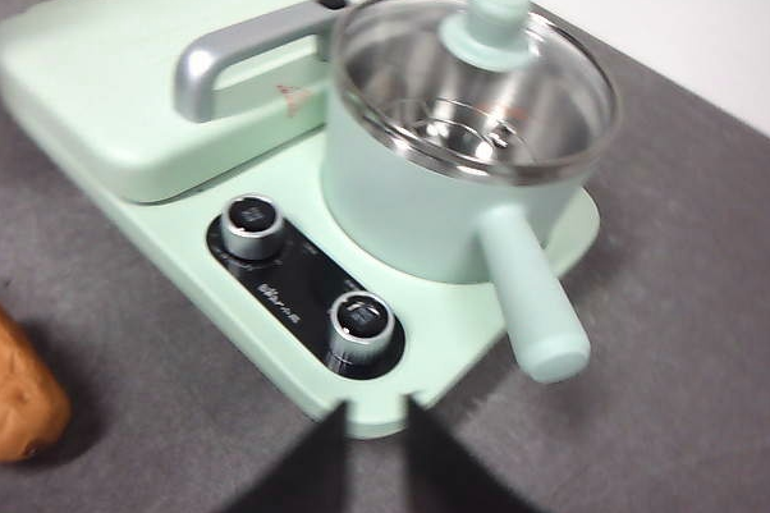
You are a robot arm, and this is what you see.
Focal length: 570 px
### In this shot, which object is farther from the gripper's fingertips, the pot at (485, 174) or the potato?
The potato.

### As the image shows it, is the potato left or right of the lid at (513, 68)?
Left.

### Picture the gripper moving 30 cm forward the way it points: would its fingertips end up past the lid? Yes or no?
Yes.

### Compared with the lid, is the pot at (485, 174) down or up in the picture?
Down.

